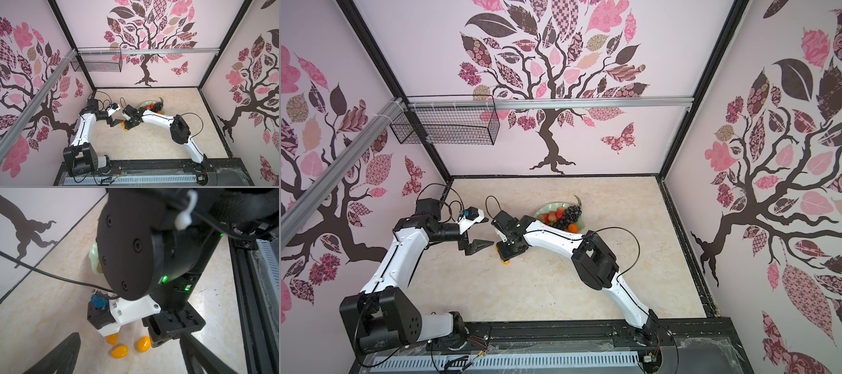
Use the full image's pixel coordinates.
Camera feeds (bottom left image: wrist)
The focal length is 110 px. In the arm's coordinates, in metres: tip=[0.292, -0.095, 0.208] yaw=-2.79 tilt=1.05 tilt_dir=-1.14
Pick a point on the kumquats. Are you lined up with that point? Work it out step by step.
Kumquats: at (120, 351)
Spot straight below the gripper: (137, 346)
Offset right in the image ≈ -0.042 m
Offset up in the image ≈ -0.009 m
Image right, in the arm's axes = (cos(yaw), sin(yaw)) = (cos(-2.79), sin(-2.79)) = (-0.939, -0.344)
Image up, in the arm's axes = (-sin(yaw), cos(yaw)) = (0.344, -0.939)
Move = offset right × image right + offset up × image up = -0.042 × (-0.939, -0.344) + (-0.009) × (0.344, -0.939) = (0.036, 0.023) m
Goal = tip + move = (0.292, -0.095) + (0.036, 0.023) = (0.328, -0.072) m
Distance to move = √(0.036² + 0.023²) = 0.043 m
Lined up (within 0.02 m)? 0.043 ≥ 0.02, so no
